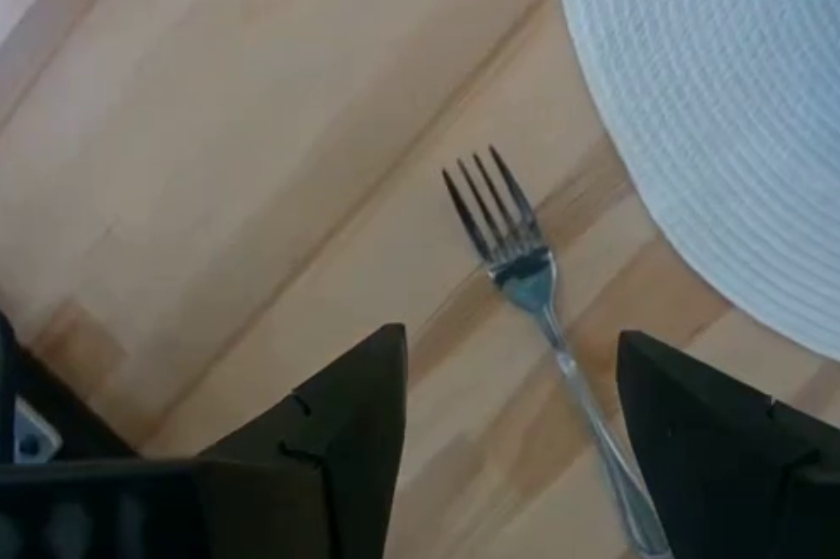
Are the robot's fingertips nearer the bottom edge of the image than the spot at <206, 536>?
no
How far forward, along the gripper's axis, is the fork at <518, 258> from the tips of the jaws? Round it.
approximately 13 cm
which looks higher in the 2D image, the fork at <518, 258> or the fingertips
the fork at <518, 258>
